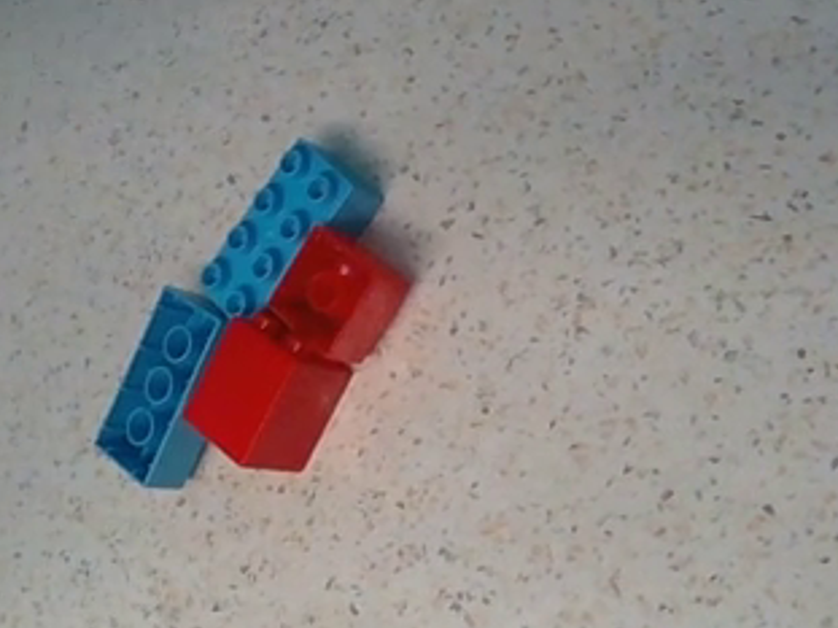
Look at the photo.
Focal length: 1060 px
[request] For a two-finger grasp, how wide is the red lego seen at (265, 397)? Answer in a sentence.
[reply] A gripper closing on the red lego seen at (265, 397) needs an opening of about 1.7 inches.
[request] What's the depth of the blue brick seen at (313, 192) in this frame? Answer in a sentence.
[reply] The camera sees the blue brick seen at (313, 192) at a depth of 13.7 inches.
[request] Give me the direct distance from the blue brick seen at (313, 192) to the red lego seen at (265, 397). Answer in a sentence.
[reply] The blue brick seen at (313, 192) and the red lego seen at (265, 397) are 2.7 inches apart.
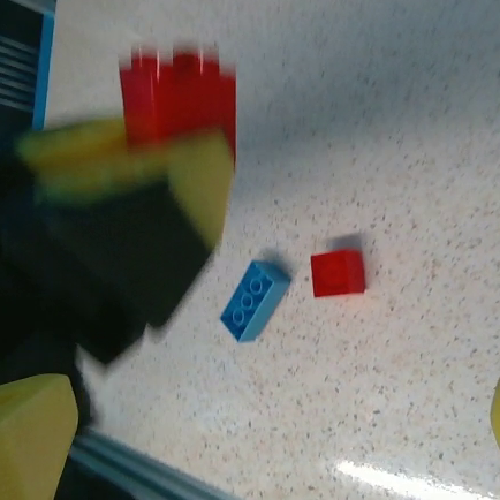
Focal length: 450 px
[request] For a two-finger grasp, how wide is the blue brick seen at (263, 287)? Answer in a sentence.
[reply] A gripper closing on the blue brick seen at (263, 287) needs an opening of about 1.4 inches.
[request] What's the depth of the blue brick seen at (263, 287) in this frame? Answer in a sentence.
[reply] The camera sees the blue brick seen at (263, 287) at a depth of 14.4 inches.
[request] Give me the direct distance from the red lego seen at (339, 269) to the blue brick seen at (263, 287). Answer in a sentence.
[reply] The red lego seen at (339, 269) and the blue brick seen at (263, 287) are 3.0 inches apart.
